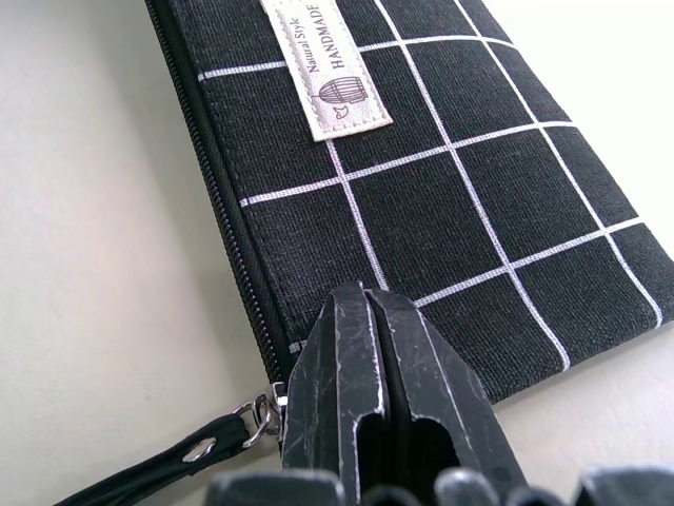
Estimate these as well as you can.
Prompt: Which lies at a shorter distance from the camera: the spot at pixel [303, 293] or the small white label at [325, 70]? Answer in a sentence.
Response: Of the small white label at [325, 70] and the spot at pixel [303, 293], the one nearer the lens is the spot at pixel [303, 293].

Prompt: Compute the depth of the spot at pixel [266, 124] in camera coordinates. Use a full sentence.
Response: The camera's distance to the spot at pixel [266, 124] comes out to 11.4 centimeters.

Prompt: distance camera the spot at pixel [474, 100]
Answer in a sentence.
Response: The camera is separated from the spot at pixel [474, 100] by 13.3 centimeters.

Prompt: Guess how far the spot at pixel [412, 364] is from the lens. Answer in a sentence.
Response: The spot at pixel [412, 364] has a depth from the camera of 6.5 centimeters.

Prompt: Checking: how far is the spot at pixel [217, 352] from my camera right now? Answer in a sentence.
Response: From where the picture was taken, the spot at pixel [217, 352] is about 11.6 centimeters away.

